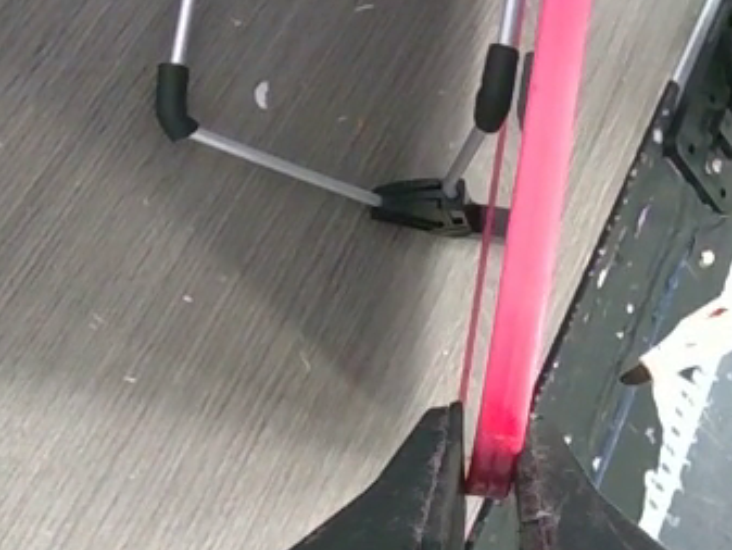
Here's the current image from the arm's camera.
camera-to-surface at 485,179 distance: 43.7 centimeters
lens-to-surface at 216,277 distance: 35.3 centimeters
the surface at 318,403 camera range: 37.7 centimeters
